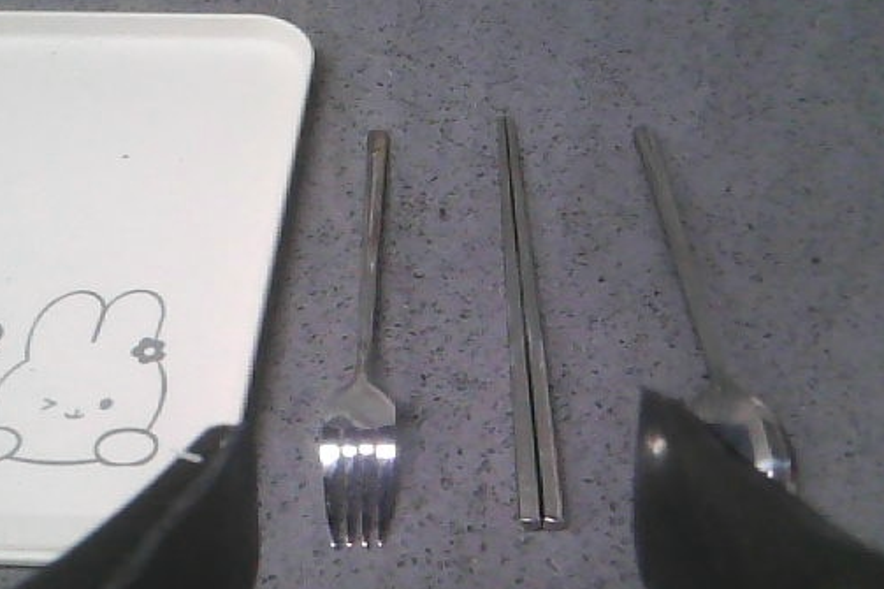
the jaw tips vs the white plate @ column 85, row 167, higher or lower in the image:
lower
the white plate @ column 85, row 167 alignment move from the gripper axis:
left 15.5 cm, down 2.9 cm
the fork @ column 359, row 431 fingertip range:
17.8 cm
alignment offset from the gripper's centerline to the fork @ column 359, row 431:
left 2.9 cm, down 8.9 cm
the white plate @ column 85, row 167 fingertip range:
30.6 cm
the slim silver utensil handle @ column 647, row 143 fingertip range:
28.3 cm
